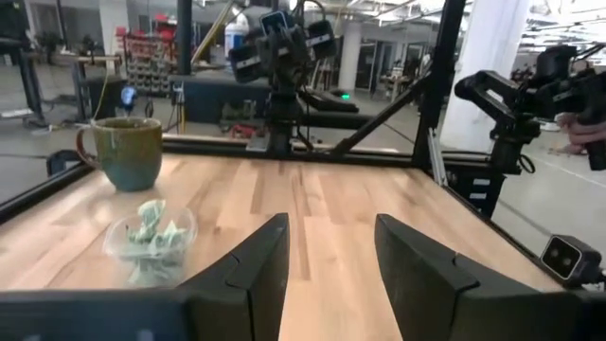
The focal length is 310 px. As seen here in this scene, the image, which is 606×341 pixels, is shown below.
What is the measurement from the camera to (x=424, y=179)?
27.97 inches

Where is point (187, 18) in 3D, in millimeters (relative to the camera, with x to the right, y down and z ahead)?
(-390, -514, 1009)

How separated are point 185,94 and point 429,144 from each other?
32.02 inches

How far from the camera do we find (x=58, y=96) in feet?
12.218

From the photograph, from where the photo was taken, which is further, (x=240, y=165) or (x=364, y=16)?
(x=364, y=16)

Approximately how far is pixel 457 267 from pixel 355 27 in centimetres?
467.9

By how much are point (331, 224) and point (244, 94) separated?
67.1 centimetres

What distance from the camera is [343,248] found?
423mm

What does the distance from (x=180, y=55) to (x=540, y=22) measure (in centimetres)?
460.3

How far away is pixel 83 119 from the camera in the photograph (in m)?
3.549

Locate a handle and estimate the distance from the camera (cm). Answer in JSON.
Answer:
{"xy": [80, 148], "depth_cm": 54.0}

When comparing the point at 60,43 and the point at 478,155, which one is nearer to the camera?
the point at 478,155

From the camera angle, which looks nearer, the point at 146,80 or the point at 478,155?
the point at 478,155

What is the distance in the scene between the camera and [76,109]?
371.2cm

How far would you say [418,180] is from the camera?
0.699 metres

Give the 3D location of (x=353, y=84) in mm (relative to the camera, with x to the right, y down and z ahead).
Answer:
(703, -1296, 4484)

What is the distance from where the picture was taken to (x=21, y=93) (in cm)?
358.3

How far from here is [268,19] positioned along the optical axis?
53.2 centimetres
